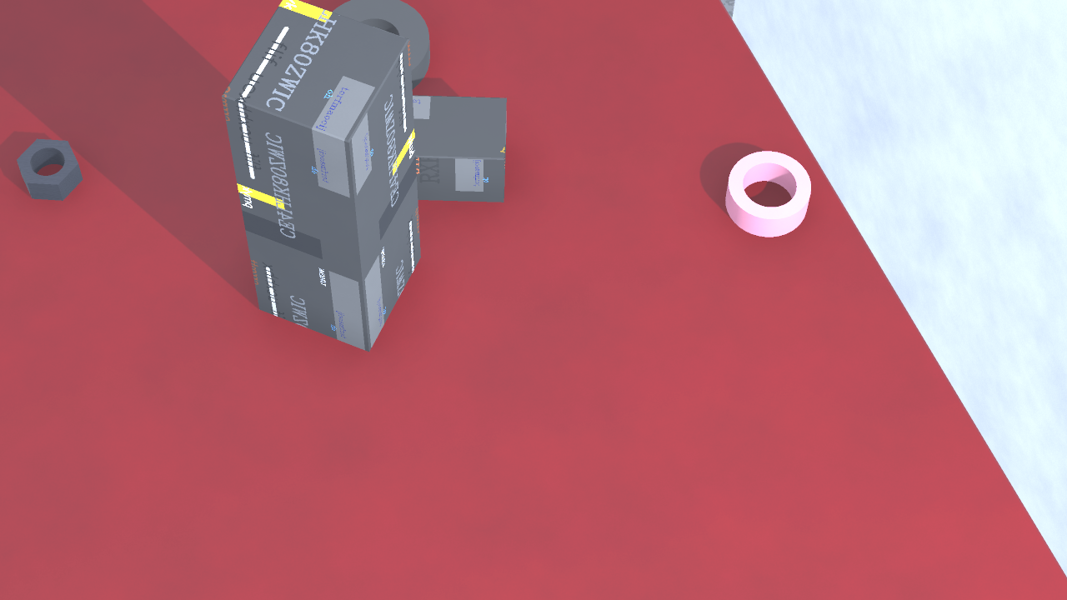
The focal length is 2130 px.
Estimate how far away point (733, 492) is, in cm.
117.6
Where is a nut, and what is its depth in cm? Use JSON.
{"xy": [44, 157], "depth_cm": 127.6}
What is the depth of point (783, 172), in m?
1.273
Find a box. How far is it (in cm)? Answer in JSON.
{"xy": [460, 147], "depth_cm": 123.9}
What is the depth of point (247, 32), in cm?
133.8
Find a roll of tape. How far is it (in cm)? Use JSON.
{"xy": [773, 172], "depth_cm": 127.7}
